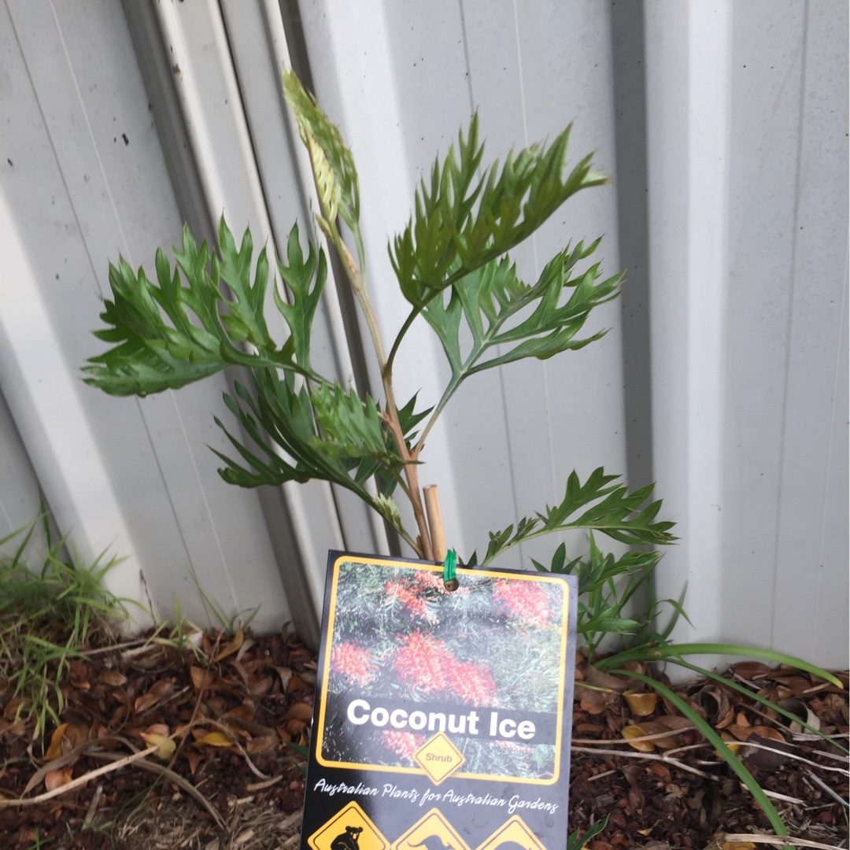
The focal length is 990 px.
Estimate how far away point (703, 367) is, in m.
0.60
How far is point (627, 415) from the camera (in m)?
0.64
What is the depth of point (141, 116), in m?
0.60
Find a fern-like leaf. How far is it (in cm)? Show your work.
Position in the image: (200, 318)
Opposite edges: (84, 367), (322, 282)
Size in pixels = √((322 − 84)² + (367 − 282)²) = 253 px
Real size ≈ 10.0 cm
Depth = focal length × real size ÷ size in pixels = 990 × 10.0 ÷ 253 = 39.1 cm
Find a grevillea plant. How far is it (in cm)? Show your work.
Position in the image: (452, 308)
Opposite edges: (187, 231), (825, 675)
Size in pixels = √((825 − 187)² + (675 − 231)²) = 777 px
Real size ≈ 32.0 cm
Depth = focal length × real size ÷ size in pixels = 990 × 32.0 ÷ 777 = 40.8 cm
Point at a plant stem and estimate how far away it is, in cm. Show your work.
Position in the image: (388, 390)
Opposite edges: (334, 224), (431, 559)
Size in pixels = √((431 − 334)² + (559 − 224)²) = 349 px
Real size ≈ 14.2 cm
Depth = focal length × real size ÷ size in pixels = 990 × 14.2 ÷ 349 = 40.3 cm
